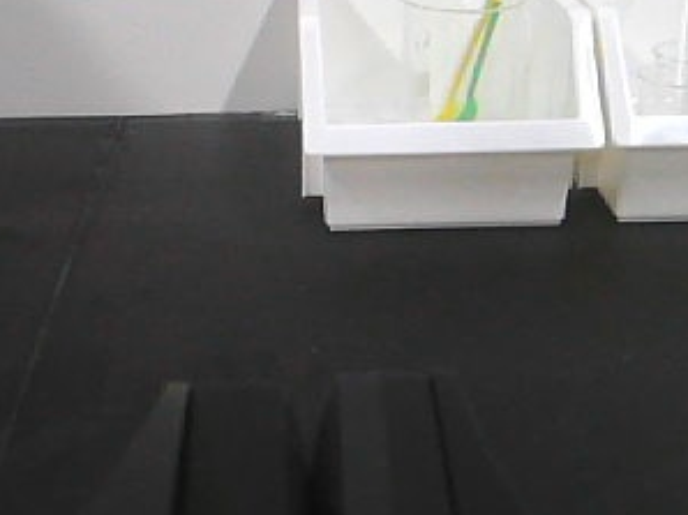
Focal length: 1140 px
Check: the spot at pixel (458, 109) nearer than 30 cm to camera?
No.
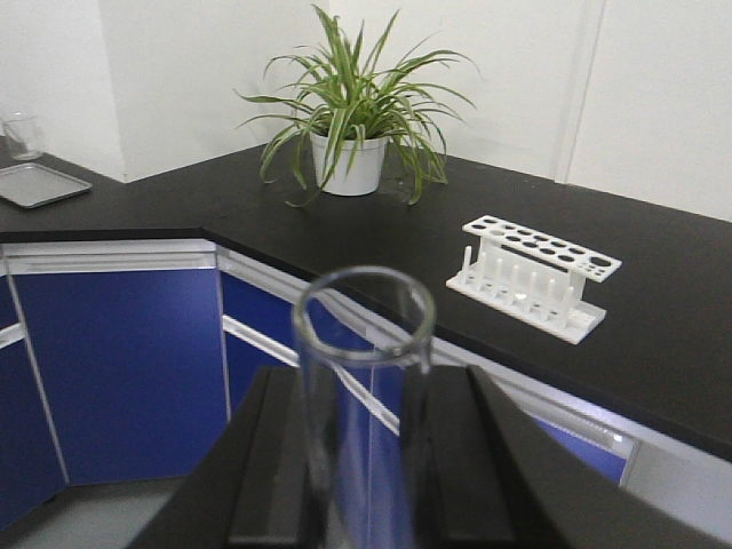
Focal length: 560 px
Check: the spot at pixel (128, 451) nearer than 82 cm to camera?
No.
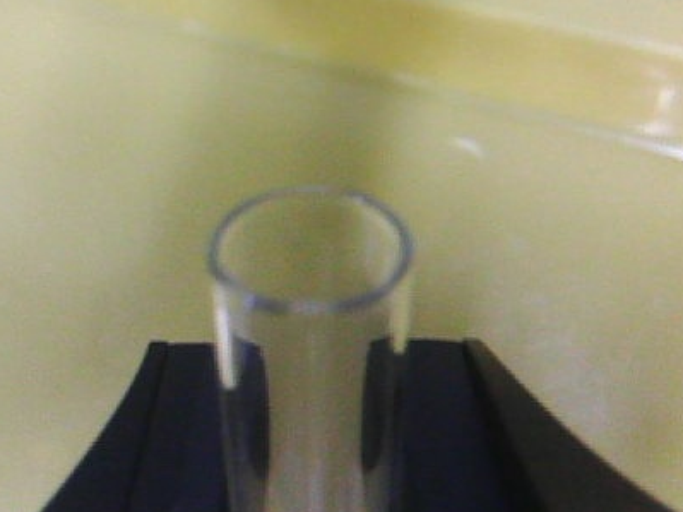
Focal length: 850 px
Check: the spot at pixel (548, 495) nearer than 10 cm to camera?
Yes.
